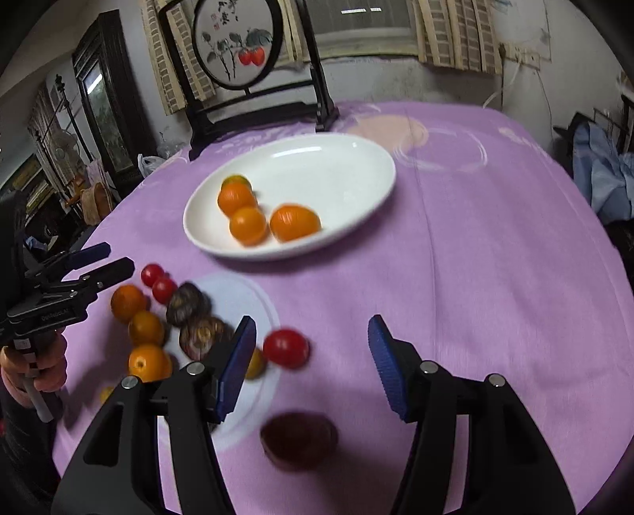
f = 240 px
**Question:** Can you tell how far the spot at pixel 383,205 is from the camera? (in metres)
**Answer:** 0.247

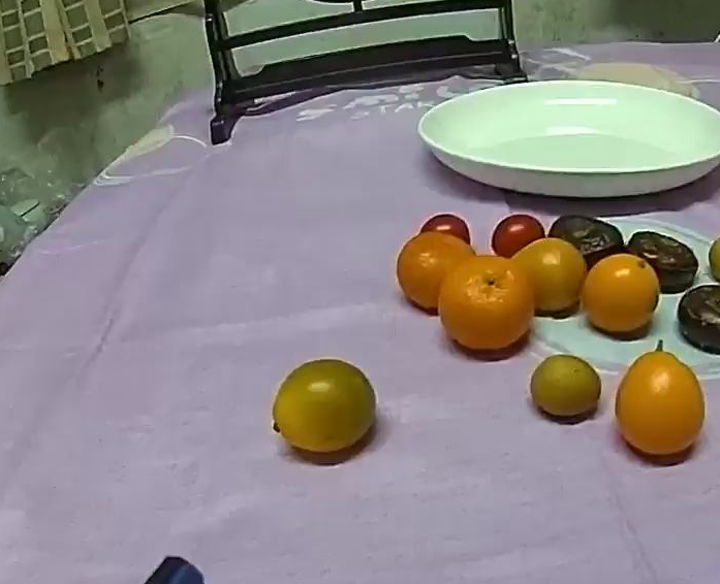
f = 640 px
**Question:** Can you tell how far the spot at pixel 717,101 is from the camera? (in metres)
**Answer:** 0.562

